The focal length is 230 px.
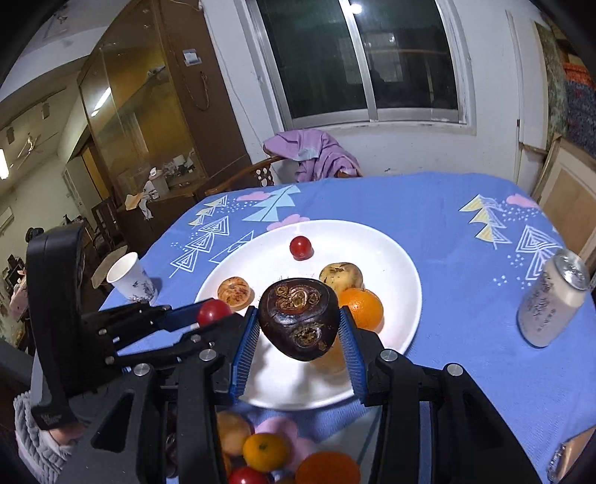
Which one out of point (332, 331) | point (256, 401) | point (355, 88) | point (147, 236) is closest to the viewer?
point (332, 331)

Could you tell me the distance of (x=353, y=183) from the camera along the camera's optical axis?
45.5 centimetres

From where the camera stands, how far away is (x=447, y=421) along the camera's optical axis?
4.6cm

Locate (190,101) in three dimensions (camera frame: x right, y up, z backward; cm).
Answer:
(-54.9, 76.9, -87.2)

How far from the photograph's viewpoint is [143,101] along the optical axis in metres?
0.896

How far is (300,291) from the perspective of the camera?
4.58 inches

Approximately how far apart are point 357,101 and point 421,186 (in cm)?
101.4

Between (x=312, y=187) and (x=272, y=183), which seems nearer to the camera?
(x=312, y=187)

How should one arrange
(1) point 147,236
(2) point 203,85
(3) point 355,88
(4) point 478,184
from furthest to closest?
(1) point 147,236 > (3) point 355,88 > (2) point 203,85 > (4) point 478,184

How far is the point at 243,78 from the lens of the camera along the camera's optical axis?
1.033m

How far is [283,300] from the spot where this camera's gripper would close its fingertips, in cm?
2.3

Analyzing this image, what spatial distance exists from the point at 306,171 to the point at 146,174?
1.279m

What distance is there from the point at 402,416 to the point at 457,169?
135.9cm

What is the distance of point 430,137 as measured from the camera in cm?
94.9

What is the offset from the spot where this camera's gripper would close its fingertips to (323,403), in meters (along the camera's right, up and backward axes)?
(0.016, -0.073, -0.013)

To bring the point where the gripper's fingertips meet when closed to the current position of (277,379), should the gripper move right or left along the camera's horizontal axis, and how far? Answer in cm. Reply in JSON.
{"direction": "left", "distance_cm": 2.2}

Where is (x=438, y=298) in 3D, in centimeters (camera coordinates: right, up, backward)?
(15.5, -5.0, -22.1)

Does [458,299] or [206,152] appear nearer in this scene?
[458,299]

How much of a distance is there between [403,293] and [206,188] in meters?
1.099

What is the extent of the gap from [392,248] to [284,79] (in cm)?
139.5

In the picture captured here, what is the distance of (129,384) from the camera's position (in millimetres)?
53

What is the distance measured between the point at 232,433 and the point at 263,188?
0.536 meters

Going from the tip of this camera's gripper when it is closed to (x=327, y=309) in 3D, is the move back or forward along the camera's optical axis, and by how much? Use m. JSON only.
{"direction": "back", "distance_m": 0.021}

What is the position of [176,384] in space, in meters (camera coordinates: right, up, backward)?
(-0.043, -0.046, -0.062)

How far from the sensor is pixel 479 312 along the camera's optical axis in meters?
0.188

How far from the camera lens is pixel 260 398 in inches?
6.21
